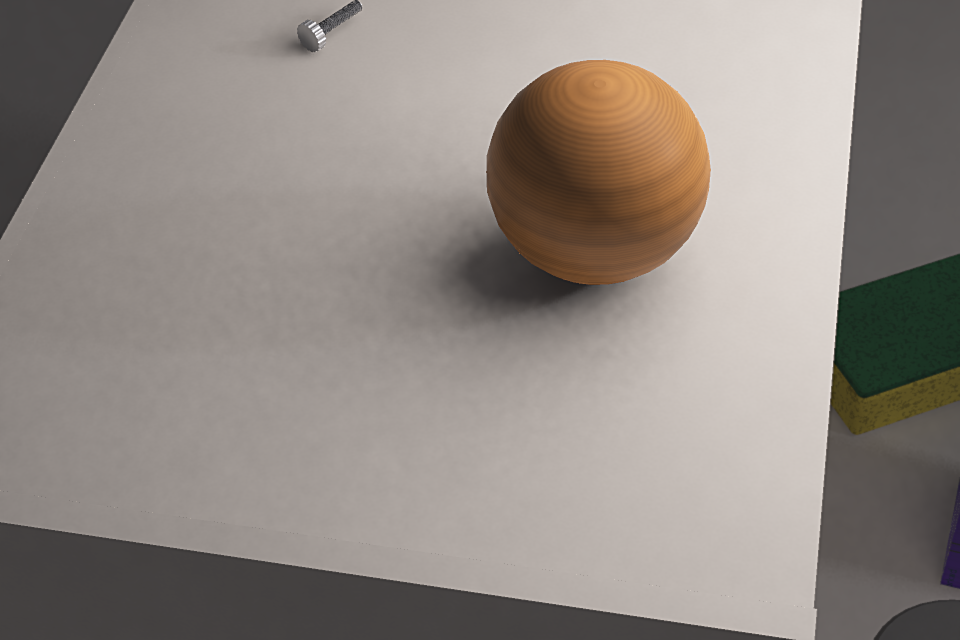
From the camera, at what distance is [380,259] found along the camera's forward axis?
1.151ft

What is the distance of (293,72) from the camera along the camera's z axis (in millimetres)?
394

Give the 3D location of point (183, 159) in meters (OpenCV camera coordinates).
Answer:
(-0.063, -0.034, 0.374)

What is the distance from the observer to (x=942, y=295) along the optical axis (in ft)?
2.892

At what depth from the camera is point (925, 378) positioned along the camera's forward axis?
852mm

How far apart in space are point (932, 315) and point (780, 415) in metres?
0.578

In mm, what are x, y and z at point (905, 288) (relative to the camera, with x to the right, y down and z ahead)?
(215, -16, 886)

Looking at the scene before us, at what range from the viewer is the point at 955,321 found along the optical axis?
0.869 metres

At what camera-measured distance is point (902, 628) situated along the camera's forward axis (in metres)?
0.658

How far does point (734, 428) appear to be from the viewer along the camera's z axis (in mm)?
318

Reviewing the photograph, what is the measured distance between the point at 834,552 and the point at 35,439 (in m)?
0.559

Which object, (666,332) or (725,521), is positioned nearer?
(725,521)

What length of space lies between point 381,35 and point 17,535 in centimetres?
15.1

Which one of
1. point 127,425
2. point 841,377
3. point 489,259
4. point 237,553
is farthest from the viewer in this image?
point 841,377

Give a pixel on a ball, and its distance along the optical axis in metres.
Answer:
(598,172), 0.314 metres

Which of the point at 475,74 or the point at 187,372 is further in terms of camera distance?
the point at 475,74

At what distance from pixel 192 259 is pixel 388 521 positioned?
0.259 ft

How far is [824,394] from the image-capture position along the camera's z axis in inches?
12.71
